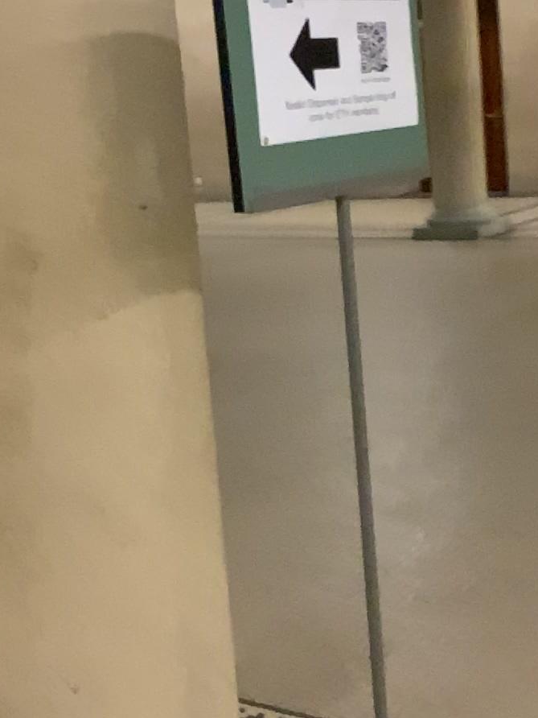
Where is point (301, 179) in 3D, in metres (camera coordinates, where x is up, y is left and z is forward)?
(0.27, -0.05, 1.92)

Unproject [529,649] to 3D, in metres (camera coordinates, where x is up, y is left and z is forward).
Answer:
(-0.79, -0.71, 3.55)

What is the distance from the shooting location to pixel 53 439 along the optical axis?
210 cm

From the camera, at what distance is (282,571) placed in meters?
4.30

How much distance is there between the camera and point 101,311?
6.85 ft

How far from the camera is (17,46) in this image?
1.97 metres

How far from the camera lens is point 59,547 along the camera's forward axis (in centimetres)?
214

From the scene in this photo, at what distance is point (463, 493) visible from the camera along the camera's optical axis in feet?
15.7

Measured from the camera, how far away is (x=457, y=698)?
3.33 meters

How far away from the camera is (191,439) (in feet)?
7.40

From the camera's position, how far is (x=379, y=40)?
2026 millimetres

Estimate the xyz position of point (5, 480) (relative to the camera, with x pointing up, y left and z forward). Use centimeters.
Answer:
(-19, 42, 211)
